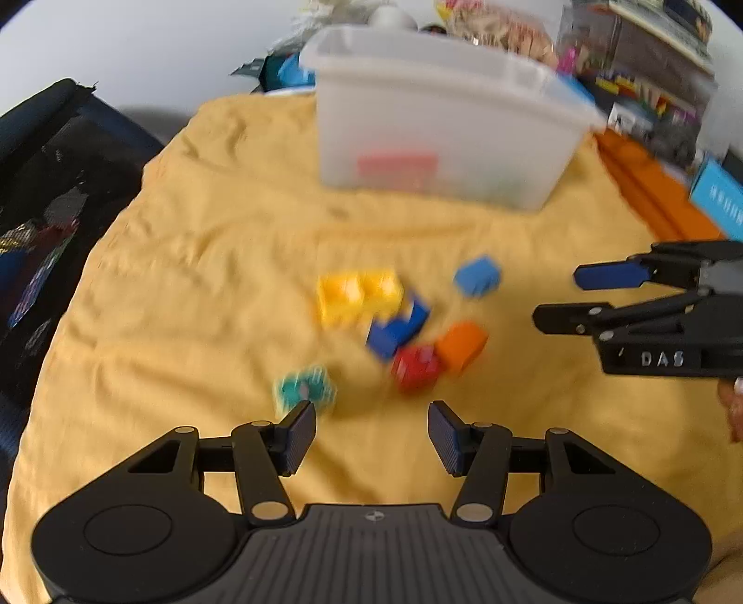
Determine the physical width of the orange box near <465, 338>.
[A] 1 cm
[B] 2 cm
[B]
